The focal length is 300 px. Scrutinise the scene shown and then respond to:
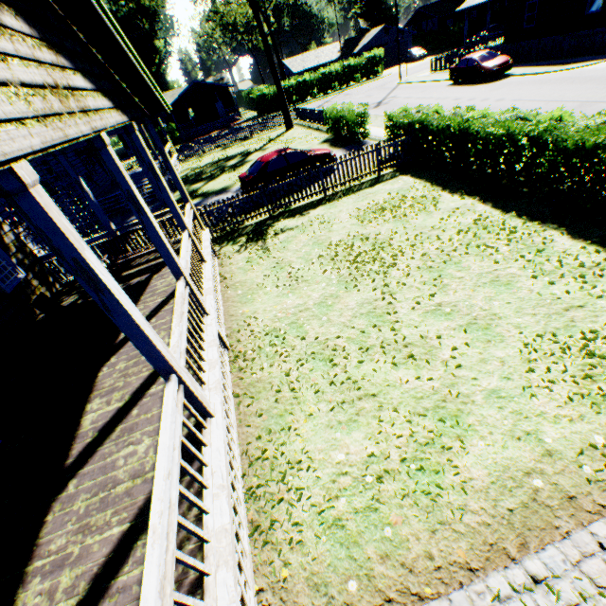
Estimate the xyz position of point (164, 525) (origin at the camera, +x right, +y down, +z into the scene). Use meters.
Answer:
(-1.10, 1.76, 2.40)

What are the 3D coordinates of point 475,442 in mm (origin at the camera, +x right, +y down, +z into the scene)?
(2353, 1901, 4125)

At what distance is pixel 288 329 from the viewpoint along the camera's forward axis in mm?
6906

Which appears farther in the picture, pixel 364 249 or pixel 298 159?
pixel 298 159

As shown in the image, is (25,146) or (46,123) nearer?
(25,146)

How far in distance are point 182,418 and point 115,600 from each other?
1751 millimetres

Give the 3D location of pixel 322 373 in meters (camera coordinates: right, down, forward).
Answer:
(0.37, 1.33, 5.70)

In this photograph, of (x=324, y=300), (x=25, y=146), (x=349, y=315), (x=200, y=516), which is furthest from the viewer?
(x=324, y=300)

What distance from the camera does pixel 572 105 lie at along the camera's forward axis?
13406mm

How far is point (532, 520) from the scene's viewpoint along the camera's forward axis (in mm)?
3379

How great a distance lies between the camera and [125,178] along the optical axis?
15.0 ft

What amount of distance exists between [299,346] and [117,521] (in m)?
3.91

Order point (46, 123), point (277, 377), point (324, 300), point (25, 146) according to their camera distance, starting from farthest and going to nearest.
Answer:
point (324, 300), point (277, 377), point (46, 123), point (25, 146)

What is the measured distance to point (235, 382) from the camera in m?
6.11

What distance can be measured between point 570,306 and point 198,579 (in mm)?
6813

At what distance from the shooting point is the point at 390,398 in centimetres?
496

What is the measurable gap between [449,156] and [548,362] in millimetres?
9319

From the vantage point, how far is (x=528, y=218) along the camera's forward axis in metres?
7.79

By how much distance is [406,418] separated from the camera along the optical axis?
182 inches

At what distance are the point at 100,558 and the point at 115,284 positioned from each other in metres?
3.00

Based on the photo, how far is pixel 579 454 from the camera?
12.2 ft

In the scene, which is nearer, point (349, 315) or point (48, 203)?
point (48, 203)

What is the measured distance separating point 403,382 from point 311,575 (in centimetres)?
291
